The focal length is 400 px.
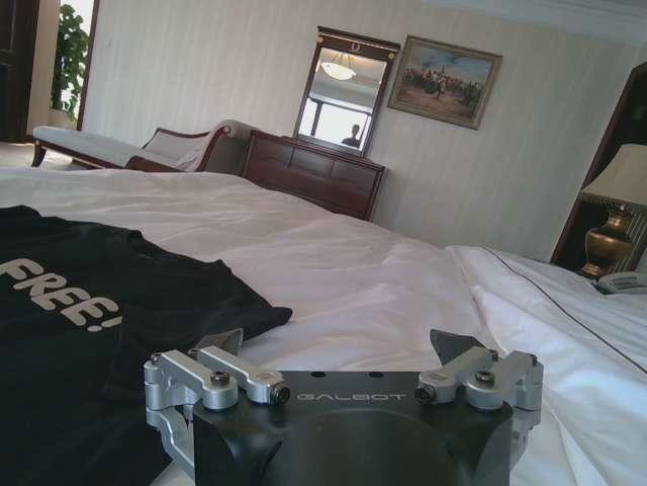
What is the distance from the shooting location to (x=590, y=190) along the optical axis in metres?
2.116

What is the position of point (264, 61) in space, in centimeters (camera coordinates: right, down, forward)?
(-50.9, -173.3, 367.9)

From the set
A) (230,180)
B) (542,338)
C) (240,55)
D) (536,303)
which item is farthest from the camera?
(240,55)

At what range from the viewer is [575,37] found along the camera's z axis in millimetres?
3086

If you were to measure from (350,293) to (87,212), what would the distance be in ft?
1.776

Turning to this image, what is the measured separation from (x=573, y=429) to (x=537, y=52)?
3.585 m

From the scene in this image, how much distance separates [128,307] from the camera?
1.526 ft

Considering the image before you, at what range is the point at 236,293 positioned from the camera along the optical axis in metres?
0.588

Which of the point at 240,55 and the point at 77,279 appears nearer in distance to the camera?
the point at 77,279

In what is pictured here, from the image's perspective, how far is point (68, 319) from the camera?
416 mm

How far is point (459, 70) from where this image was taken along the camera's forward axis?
3.308m

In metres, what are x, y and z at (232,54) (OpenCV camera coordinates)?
(-0.826, -1.830, 3.738)

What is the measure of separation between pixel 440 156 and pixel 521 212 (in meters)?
0.840

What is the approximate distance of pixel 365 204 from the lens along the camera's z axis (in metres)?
3.199

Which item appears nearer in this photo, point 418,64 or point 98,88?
point 418,64

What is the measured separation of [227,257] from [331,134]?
3.106 metres

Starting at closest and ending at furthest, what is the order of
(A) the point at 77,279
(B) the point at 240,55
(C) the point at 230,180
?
(A) the point at 77,279 → (C) the point at 230,180 → (B) the point at 240,55

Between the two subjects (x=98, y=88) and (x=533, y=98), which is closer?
(x=533, y=98)

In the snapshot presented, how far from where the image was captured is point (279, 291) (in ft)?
2.144

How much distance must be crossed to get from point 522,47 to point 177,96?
3.162 m

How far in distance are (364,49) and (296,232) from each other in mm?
2910

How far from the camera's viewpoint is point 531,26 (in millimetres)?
3145

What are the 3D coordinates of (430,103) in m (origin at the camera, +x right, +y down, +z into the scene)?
(0.962, -1.235, 3.406)
